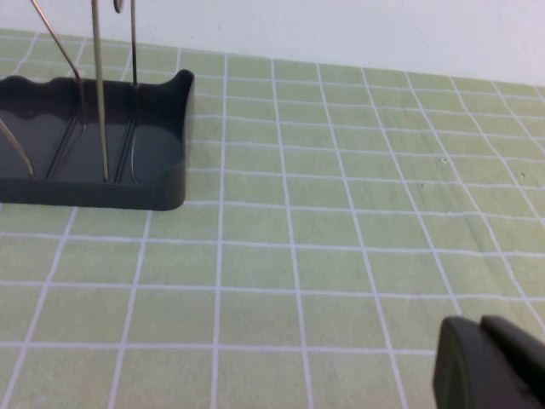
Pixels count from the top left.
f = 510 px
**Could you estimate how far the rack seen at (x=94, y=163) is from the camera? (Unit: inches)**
About 15.0 inches

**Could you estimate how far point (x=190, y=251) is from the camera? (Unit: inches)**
About 12.8 inches

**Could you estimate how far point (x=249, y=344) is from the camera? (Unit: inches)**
About 11.1 inches

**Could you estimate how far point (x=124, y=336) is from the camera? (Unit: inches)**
About 10.8 inches

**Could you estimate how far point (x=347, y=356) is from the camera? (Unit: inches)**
About 11.3 inches

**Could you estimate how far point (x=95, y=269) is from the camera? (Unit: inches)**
About 12.0 inches

